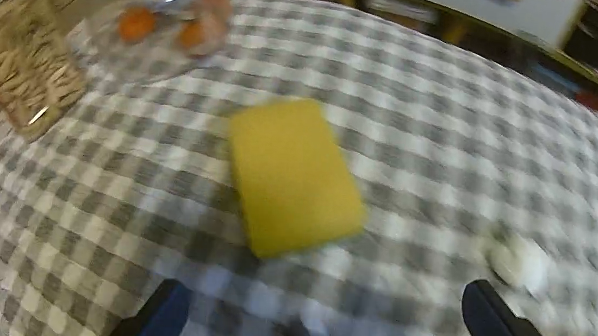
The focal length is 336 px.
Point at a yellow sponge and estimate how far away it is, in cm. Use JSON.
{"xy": [293, 174], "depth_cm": 17.1}
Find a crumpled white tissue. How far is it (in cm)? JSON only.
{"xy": [520, 261], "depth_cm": 17.3}
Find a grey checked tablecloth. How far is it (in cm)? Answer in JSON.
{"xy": [392, 122], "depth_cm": 23.8}
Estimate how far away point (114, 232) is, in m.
0.18
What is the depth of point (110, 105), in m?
0.23
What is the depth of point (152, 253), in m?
0.17
